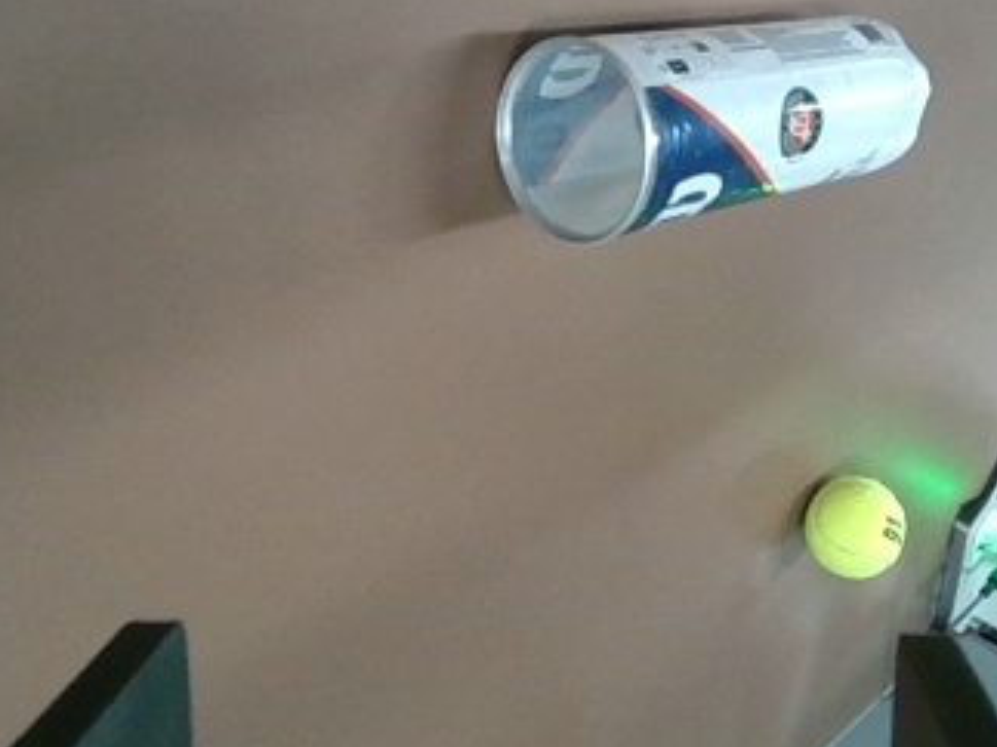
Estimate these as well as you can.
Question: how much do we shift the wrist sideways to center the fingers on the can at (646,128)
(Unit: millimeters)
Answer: Right by 20 mm

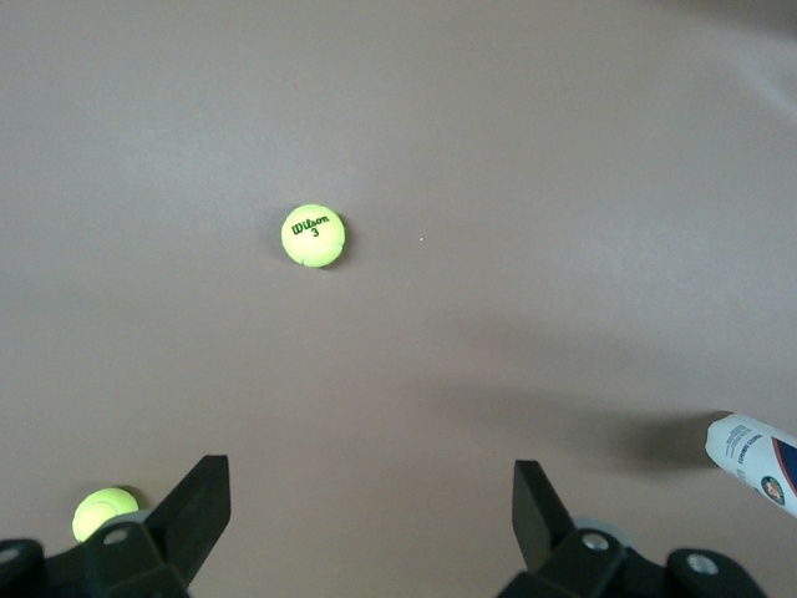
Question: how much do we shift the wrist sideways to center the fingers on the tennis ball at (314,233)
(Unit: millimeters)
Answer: Left by 83 mm

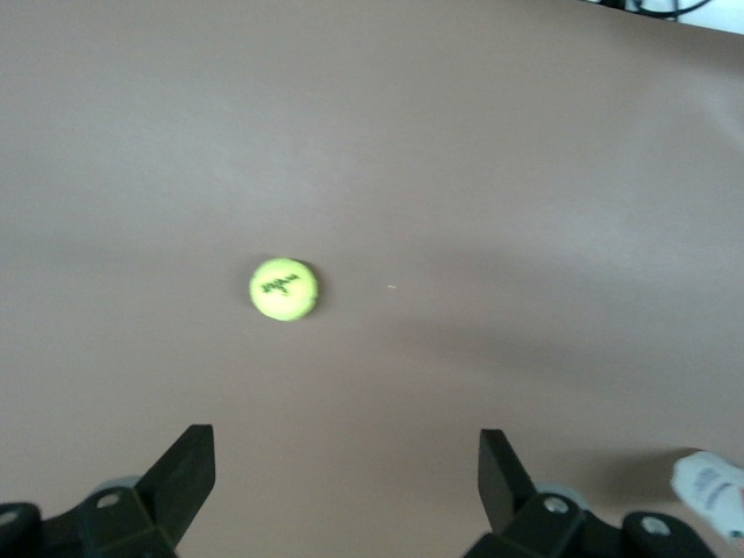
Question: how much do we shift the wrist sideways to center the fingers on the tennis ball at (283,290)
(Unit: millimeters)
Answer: Left by 88 mm

